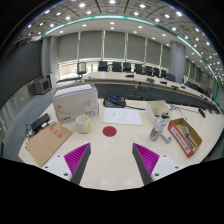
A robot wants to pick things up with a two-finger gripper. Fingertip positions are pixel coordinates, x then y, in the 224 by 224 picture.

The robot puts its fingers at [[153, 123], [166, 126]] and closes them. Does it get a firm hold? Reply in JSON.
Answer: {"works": true}

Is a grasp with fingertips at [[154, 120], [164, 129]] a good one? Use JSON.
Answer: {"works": true}

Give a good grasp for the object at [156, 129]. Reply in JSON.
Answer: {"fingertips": [[154, 120], [165, 127]]}

